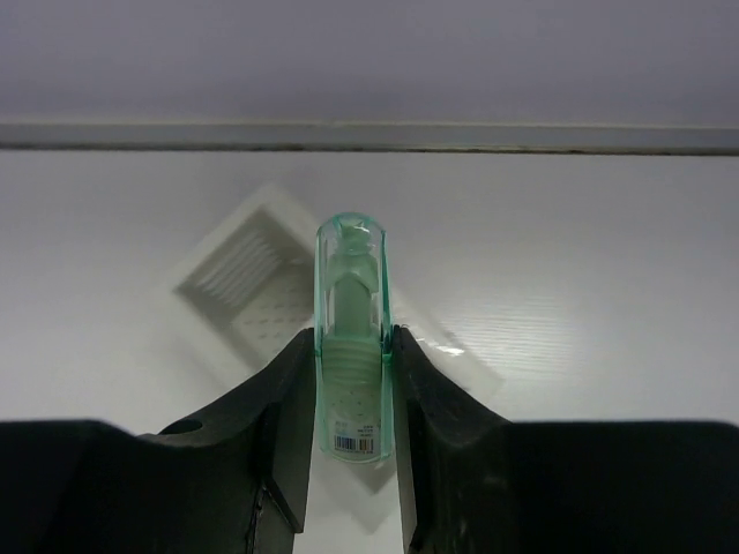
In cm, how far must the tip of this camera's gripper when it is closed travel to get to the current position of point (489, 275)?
27.6

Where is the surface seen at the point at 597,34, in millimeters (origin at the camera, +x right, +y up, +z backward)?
(172, 188, -344)

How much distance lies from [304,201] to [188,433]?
375 mm

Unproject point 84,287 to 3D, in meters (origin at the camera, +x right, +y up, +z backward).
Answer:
(-0.263, -0.007, -0.415)

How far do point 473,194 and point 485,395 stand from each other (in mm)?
227

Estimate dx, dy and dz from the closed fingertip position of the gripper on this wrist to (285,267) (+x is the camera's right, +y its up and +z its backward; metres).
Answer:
(-0.065, 0.030, -0.227)

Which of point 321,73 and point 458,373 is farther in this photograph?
point 321,73

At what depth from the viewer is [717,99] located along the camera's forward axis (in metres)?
0.402

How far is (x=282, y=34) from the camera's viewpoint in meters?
0.359

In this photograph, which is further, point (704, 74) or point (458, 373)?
point (704, 74)

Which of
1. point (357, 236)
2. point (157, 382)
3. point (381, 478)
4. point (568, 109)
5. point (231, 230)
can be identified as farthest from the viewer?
point (568, 109)

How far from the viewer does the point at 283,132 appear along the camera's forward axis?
1.501 feet

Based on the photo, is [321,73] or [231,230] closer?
[231,230]

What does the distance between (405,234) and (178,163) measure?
0.236m

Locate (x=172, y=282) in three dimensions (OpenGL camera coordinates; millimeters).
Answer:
(-120, -1, -273)

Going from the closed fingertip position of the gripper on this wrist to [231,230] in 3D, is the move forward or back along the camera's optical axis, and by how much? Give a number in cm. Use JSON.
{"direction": "forward", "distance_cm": 12.8}

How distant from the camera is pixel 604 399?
37.0 centimetres

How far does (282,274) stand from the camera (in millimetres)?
377

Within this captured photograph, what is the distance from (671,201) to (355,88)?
30.8cm

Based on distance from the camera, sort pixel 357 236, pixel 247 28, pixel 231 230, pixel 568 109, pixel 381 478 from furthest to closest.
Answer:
1. pixel 568 109
2. pixel 247 28
3. pixel 231 230
4. pixel 381 478
5. pixel 357 236

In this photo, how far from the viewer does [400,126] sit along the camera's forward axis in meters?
0.451

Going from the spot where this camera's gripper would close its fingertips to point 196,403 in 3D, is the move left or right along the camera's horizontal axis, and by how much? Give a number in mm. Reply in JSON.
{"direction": "left", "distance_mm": 141}

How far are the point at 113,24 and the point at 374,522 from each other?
0.408 meters

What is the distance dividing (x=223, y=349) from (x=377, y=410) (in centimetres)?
14.5

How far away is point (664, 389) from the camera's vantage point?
0.370m

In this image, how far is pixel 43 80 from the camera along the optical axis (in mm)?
423

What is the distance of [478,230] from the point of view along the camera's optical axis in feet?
1.359
